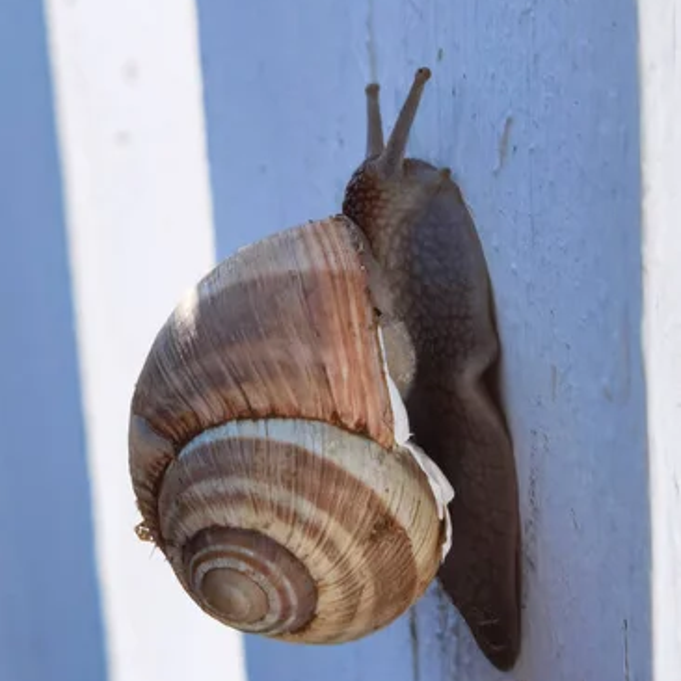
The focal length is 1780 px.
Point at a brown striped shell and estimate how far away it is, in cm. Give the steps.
Pixel: (287, 445)
Endpoints: (253, 244), (317, 639)
Apparent span = sqrt((317 - 253)^2 + (639 - 244)^2) = 400 px
Real span: about 3.3 cm
Depth = focal length * real span / apparent span = 1780 * 3.3 / 400 = 14.7 cm
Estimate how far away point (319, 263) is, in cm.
14.7
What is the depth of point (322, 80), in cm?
17.4
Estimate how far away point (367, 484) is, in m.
0.14
